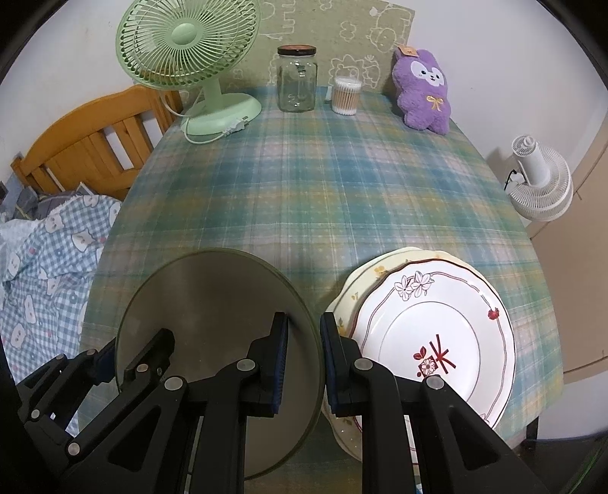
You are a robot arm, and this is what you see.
**Question:** Determine whether the point at (314, 411) or the point at (350, 270) is closer to the camera.
**Answer:** the point at (314, 411)

**Question:** Depth comparison between the point at (471, 129) and the point at (275, 103): which is farther?
**Answer:** the point at (471, 129)

**Question:** Hey, which is nearer the camera, the point at (479, 390) or the point at (148, 219)?
**Answer:** the point at (479, 390)

**Question:** Depth of the point at (228, 330) from the viewer? Round it. Spell it out.
**Answer:** fifteen centimetres

**Question:** Checking: how far is the point at (148, 219) from the point at (479, 390)? Round it. Spell it out.
**Answer:** forty-four centimetres

**Question:** What is the true 3D distance from the point at (314, 411) to the point at (228, 330)? Round it. Spell it out.
**Answer:** nine centimetres

**Question:** dist the point at (275, 103) to the point at (471, 129)? Round it. Spell it out.
**Answer:** sixty-one centimetres

